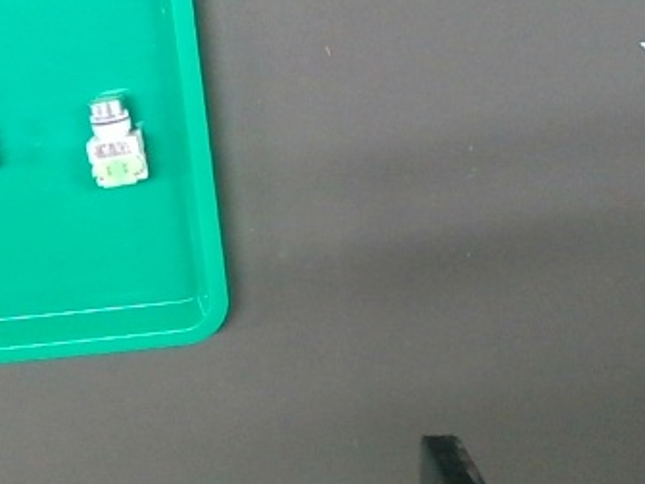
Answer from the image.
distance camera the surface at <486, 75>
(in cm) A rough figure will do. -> Roughly 56 centimetres.
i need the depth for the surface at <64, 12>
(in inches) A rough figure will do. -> The camera is 20 inches from the surface at <64, 12>.
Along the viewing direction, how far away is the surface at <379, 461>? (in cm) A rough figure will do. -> Somewhere near 67 centimetres.
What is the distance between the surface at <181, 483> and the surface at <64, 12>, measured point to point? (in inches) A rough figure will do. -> 16 inches
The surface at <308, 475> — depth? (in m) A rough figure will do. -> It's about 0.66 metres away.
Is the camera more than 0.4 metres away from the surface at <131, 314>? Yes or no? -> Yes
